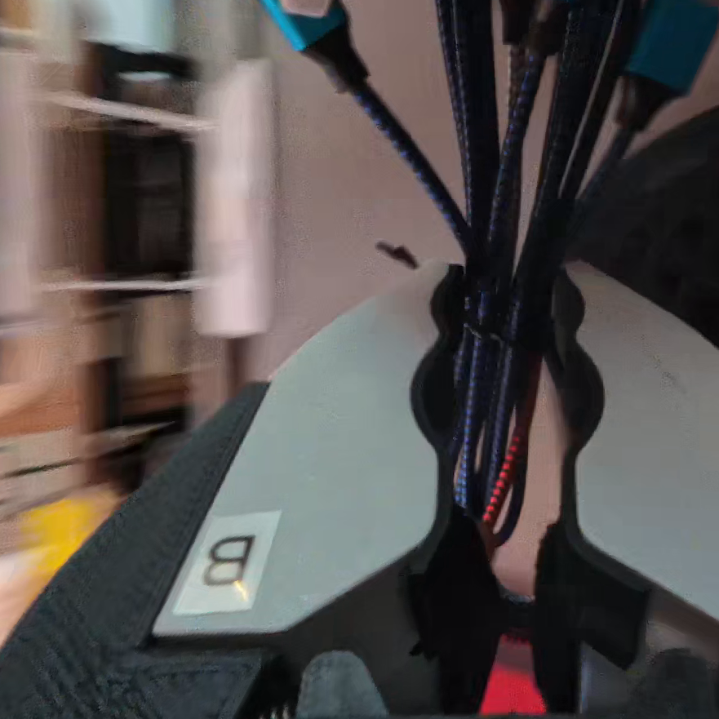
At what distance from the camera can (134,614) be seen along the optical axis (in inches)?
2.87

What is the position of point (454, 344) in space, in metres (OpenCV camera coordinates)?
(0.019, -0.003, 0.122)

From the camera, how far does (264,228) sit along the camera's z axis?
0.550m

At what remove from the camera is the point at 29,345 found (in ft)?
1.805

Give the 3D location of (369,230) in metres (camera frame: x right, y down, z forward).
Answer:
(0.010, -0.074, 0.378)

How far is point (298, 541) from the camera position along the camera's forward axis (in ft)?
0.251

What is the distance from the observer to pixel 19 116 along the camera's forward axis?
0.516 meters

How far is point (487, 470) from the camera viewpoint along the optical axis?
0.442ft

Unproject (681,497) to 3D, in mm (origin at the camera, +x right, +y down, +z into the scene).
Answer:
(37, 16, 70)

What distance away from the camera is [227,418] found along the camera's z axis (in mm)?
96

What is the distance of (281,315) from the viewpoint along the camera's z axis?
520mm

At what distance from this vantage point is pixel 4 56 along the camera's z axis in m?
0.508
